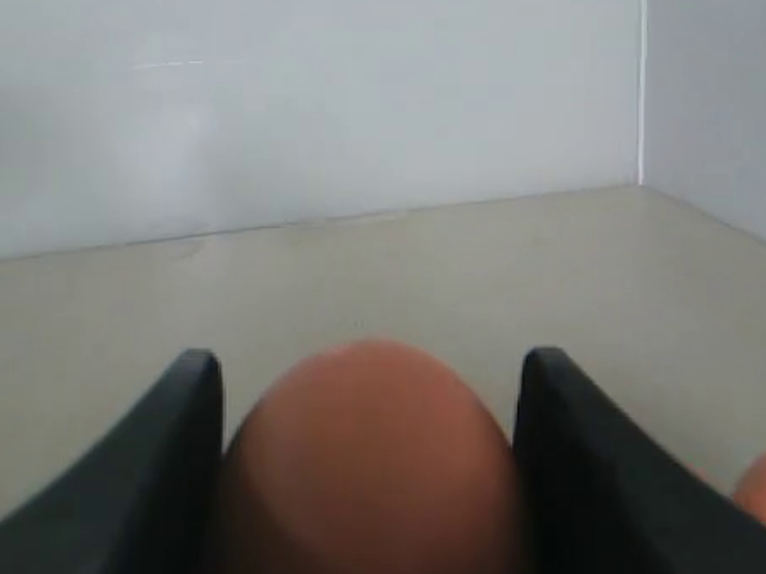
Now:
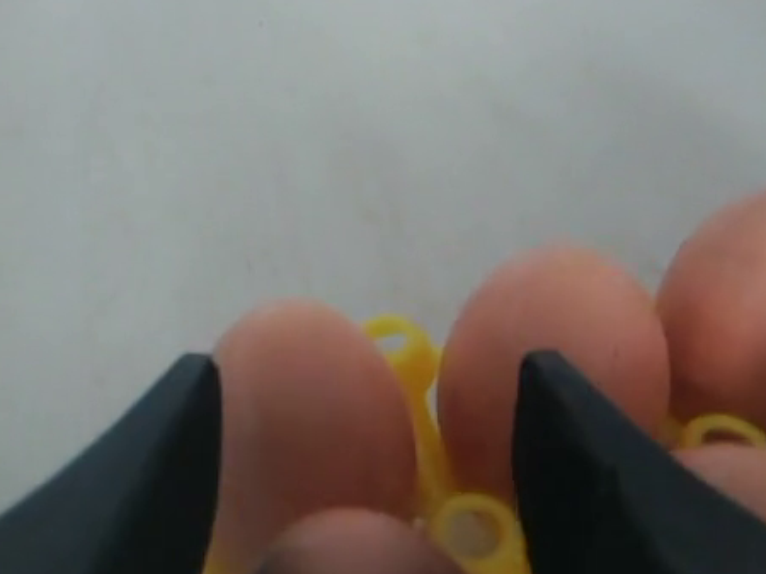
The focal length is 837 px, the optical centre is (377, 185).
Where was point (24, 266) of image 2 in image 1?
hidden
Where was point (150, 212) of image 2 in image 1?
hidden
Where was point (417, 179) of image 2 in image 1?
hidden
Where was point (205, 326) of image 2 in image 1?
hidden
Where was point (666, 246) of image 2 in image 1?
hidden
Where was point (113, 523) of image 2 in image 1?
on the gripper
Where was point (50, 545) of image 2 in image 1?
on the gripper
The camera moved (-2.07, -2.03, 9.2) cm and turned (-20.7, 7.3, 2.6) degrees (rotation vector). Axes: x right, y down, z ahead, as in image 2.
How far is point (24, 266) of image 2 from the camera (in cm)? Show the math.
In image 1: hidden, so can't triangulate
Depth ≈ 27.3 cm
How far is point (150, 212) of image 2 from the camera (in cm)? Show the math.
In image 1: hidden, so can't triangulate
Depth ≈ 29.3 cm
